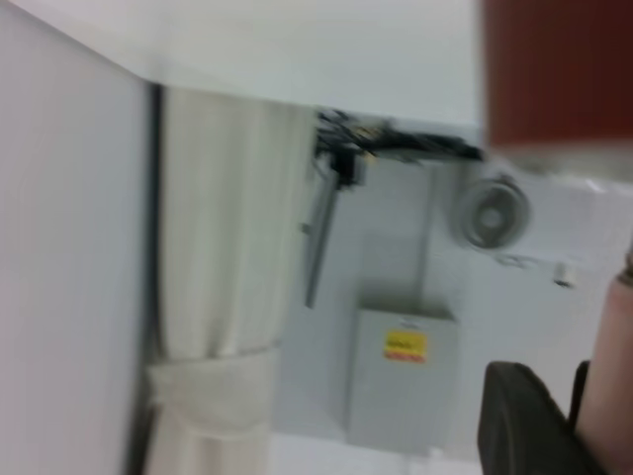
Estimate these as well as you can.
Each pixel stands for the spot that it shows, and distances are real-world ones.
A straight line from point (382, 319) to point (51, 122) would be 2.6 meters long.
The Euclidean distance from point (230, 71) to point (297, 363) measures 2.6 meters.
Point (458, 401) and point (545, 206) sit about 1.0 meters from each other.
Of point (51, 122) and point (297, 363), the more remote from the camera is point (297, 363).
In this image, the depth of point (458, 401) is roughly 3.0 meters.
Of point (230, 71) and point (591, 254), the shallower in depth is point (230, 71).
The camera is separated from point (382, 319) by 3.0 meters.
